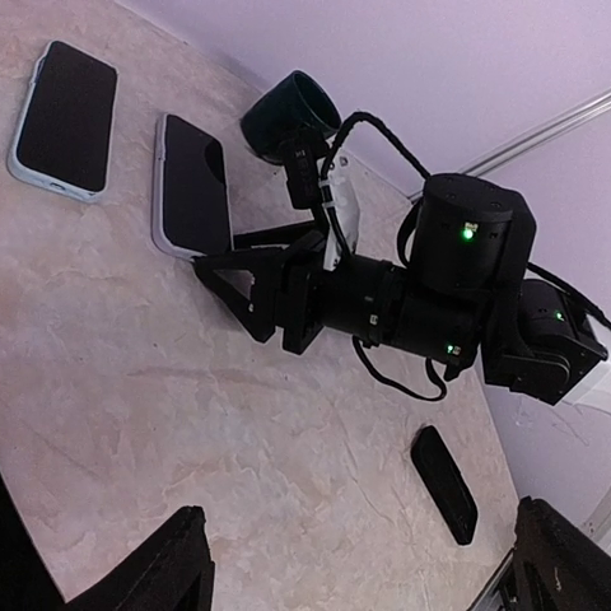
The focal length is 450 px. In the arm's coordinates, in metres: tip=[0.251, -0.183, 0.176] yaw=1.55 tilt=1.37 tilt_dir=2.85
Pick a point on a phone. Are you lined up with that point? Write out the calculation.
Phone: pixel (59, 152)
Going straight down, the gripper lands at: (80, 560)
Offset right in the picture: about -0.120 m
Offset up in the picture: about 0.211 m
Picture right, in the arm's axes = (cos(yaw), sin(yaw)) = (cos(1.55), sin(1.55)) = (0.021, 1.000)
Picture up, in the arm's axes = (-sin(yaw), cos(yaw)) = (-1.000, 0.021)
Move = offset right * picture right + offset up * picture up = -0.120 * (0.021, 1.000) + 0.211 * (-1.000, 0.021) = (-0.214, -0.116) m
New position = tip + move = (0.251, -0.183) + (-0.214, -0.116) = (0.037, -0.299) m
Distance to move = sqrt((-0.214)^2 + (-0.116)^2) = 0.243 m
Lined up (within 0.02 m)? 0.243 >= 0.02, so no
